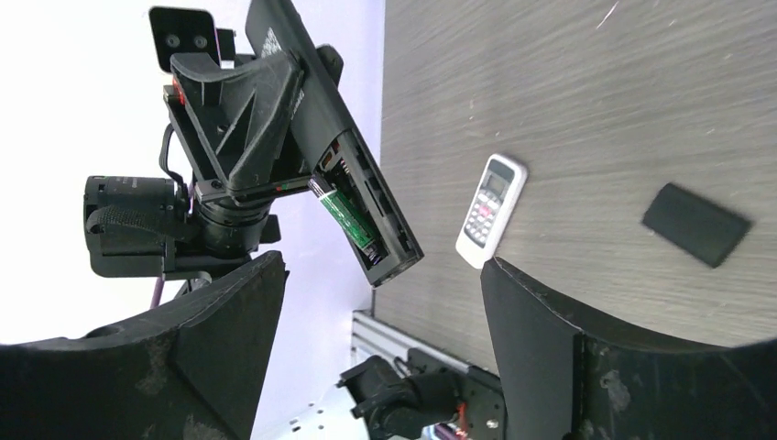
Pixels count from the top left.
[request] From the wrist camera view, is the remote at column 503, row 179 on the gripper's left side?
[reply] no
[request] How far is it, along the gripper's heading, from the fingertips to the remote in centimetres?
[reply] Measured along the approach axis, the fingertips are short of the remote by 23.8 cm.
